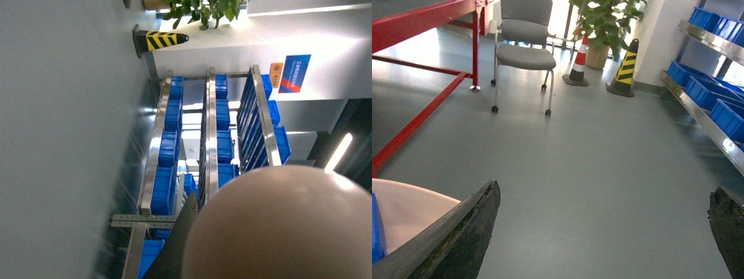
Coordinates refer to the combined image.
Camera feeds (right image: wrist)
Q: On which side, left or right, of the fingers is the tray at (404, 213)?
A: left
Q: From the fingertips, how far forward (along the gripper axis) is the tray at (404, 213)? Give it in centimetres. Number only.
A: 9.6
